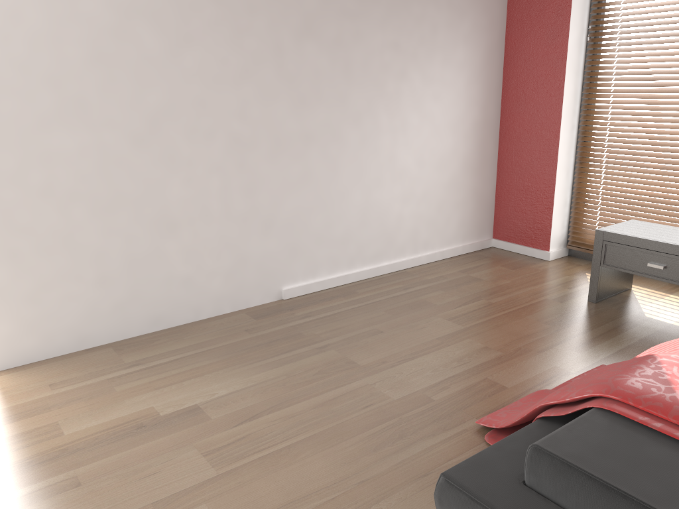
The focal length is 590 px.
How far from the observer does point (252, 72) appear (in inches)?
120

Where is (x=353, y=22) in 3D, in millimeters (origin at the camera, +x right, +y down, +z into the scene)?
(77, -1321, 3343)

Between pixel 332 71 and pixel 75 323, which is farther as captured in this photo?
pixel 332 71

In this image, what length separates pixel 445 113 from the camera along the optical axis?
12.9 ft

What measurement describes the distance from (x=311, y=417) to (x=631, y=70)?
3.03 meters

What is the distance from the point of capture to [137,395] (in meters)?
2.39

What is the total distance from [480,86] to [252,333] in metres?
2.39

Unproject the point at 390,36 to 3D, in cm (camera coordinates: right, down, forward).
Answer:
(30, -131, 352)

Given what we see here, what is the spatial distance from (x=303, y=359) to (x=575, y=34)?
9.09 ft

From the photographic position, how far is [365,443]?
2.05 m

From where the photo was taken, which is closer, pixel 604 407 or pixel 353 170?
pixel 604 407

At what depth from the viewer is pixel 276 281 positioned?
3.41 meters

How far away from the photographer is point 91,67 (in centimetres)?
257

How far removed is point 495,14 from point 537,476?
3398 mm

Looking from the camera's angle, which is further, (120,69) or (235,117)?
(235,117)

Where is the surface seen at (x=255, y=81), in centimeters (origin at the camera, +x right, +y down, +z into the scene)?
(-44, -90, 306)

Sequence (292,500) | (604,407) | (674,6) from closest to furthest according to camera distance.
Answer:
1. (604,407)
2. (292,500)
3. (674,6)

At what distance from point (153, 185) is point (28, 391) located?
1.07 m

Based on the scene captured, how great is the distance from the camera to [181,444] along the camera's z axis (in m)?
2.06

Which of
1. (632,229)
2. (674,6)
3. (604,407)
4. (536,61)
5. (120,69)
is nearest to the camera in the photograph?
(604,407)

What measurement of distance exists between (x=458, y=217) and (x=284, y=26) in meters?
1.88

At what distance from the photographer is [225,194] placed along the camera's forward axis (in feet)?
10.2

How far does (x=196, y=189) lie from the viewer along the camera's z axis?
9.81ft
